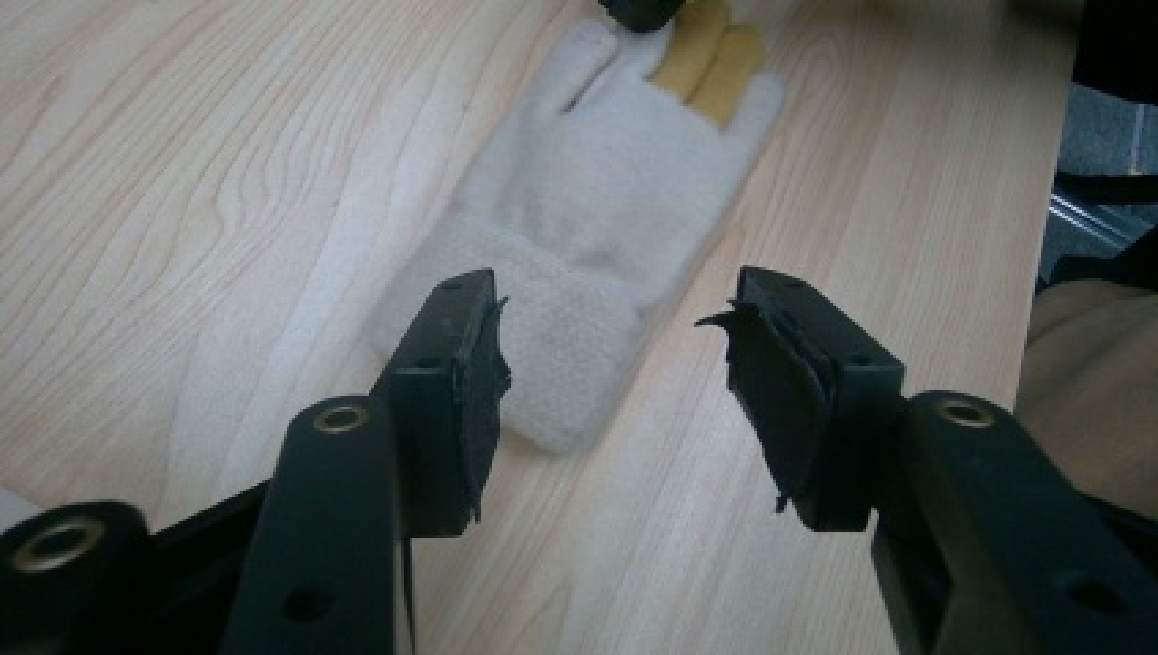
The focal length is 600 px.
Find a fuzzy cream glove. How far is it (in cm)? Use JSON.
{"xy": [602, 184], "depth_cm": 20.7}
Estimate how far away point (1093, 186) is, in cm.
111.9
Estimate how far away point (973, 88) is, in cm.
27.7
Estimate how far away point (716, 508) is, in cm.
18.8
